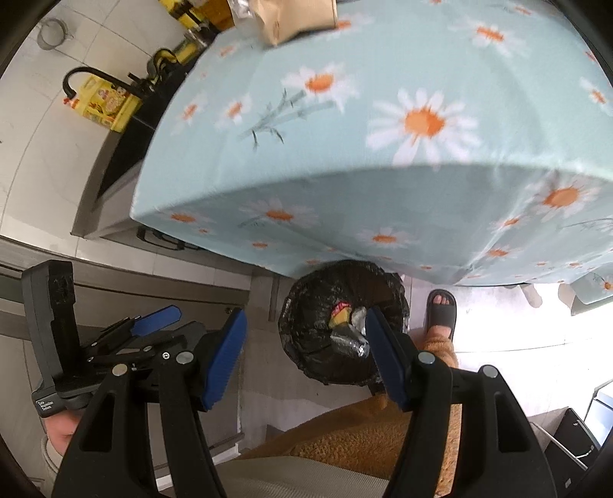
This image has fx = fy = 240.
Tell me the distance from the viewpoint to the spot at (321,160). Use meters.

About 0.110 m.

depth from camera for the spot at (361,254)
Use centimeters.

That's 30.3 cm.

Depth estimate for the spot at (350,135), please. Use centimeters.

Depth: 10.4 cm.

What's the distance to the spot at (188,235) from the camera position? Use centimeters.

It's roughly 27.6 cm from the lens.

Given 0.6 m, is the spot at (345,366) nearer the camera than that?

yes

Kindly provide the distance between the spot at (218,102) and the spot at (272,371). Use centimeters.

roughly 112.9 cm

